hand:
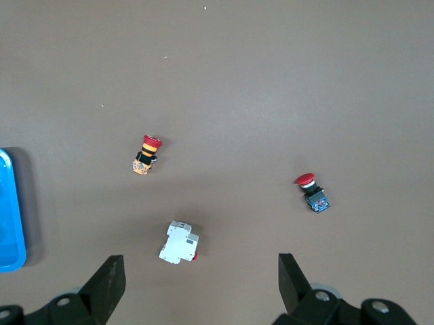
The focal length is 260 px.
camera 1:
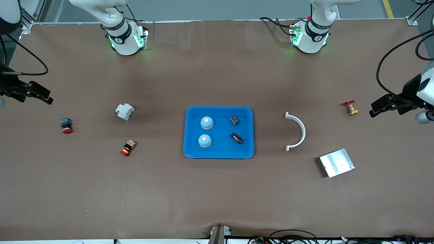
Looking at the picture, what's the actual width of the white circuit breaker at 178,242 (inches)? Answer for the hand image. 2.5 inches
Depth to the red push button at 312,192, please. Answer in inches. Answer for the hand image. 21.2 inches
